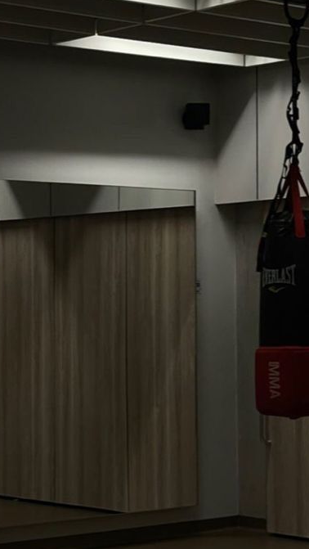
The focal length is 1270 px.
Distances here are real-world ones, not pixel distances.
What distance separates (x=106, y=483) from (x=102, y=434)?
1.08 ft

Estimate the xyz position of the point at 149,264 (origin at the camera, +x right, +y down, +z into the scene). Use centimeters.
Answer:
(-4, -6, 837)

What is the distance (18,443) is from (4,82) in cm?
221

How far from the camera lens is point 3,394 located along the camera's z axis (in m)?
7.67

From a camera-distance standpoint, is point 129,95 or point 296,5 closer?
point 296,5

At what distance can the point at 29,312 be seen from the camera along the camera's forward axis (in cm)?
782

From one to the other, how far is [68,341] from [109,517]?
119cm

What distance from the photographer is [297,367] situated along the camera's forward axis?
5238 mm

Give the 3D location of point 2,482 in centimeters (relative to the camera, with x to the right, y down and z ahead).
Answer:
(-91, 125, 758)

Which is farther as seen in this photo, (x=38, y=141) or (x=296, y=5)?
(x=38, y=141)

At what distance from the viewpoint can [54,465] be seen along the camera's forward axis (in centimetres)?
781

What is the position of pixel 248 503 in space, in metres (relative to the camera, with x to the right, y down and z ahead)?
(0.65, 1.60, 8.83)

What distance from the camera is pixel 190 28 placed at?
721 centimetres

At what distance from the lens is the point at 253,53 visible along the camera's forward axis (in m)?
7.88

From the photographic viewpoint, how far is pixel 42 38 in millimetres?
7616

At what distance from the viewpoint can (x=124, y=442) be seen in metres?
8.18

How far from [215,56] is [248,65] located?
0.87ft

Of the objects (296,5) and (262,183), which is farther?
(262,183)

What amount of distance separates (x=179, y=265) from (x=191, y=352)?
23.0 inches

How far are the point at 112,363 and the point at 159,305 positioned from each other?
0.54 metres

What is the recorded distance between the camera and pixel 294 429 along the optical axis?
331 inches
